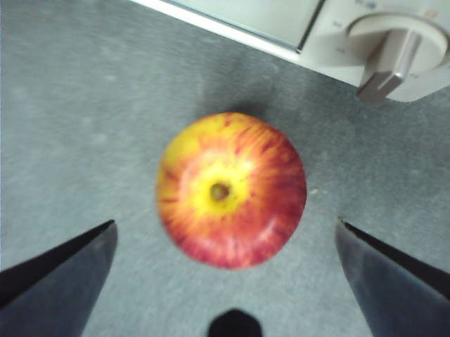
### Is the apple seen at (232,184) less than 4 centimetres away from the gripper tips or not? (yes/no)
yes

